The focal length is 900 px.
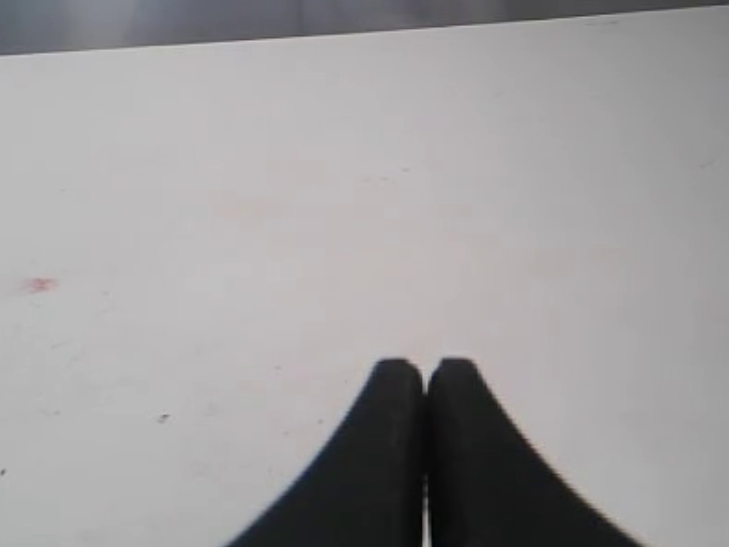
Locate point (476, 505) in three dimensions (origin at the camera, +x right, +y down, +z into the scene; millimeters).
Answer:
(10, 20, 81)

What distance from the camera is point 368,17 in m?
0.825

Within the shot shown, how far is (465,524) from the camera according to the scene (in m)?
0.078

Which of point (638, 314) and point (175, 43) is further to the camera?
point (175, 43)

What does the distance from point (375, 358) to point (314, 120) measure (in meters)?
0.223

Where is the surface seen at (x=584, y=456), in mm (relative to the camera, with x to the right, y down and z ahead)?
(82, 68, 337)

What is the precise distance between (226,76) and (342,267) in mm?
245

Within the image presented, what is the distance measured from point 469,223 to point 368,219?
0.053 m

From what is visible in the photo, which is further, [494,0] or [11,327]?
[494,0]

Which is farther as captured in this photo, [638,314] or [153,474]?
[638,314]

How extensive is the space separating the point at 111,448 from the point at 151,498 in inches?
1.32

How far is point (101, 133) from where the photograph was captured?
0.580 metres

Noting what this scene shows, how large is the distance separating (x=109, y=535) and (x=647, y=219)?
0.934 feet

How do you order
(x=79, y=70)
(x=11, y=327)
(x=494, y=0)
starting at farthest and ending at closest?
(x=494, y=0), (x=79, y=70), (x=11, y=327)

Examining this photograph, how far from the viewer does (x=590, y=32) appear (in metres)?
0.629

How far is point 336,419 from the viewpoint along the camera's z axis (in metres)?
0.364

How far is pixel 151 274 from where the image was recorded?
1.492 feet

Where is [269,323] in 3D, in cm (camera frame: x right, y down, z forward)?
(-4.3, 2.3, 41.5)

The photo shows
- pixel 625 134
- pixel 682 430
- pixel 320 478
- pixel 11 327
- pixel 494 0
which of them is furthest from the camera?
pixel 494 0

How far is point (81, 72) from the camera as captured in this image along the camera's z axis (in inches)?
25.79

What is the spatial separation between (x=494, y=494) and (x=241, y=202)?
1.401 ft

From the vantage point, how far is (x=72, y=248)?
0.479 meters

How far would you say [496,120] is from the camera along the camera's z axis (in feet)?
1.781
